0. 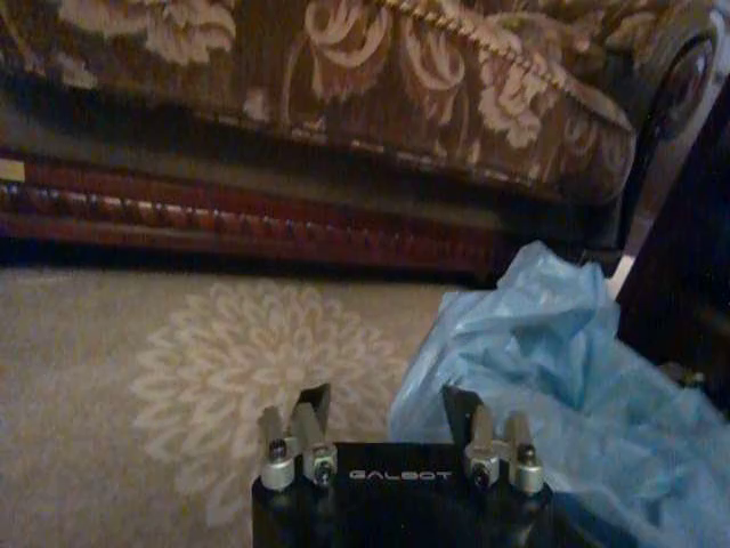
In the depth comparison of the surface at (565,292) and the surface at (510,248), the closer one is the surface at (565,292).
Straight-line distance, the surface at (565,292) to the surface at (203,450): 0.420 m.
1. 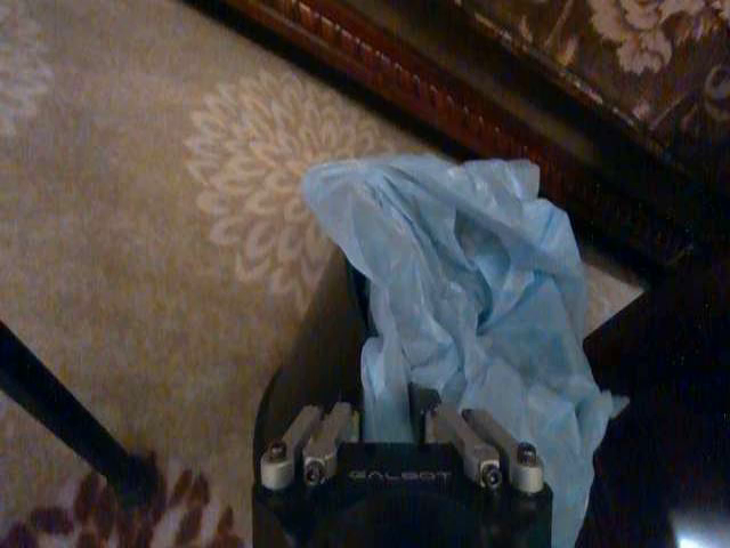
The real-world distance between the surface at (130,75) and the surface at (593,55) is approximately 0.742 m.
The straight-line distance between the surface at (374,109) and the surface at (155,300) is 0.579 m.
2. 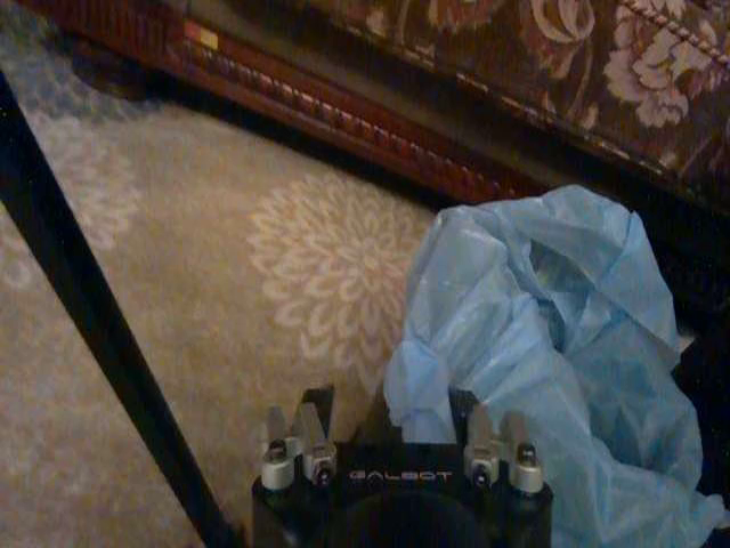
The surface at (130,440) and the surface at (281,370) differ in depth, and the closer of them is the surface at (130,440).
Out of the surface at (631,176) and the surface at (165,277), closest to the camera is the surface at (165,277).
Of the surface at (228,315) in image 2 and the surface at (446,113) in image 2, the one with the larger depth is the surface at (446,113) in image 2.
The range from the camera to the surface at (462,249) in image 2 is 0.286 m.
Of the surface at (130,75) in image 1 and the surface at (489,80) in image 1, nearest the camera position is the surface at (130,75) in image 1.
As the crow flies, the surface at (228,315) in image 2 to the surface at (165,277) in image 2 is 0.096 m.
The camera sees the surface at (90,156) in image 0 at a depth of 0.502 m.
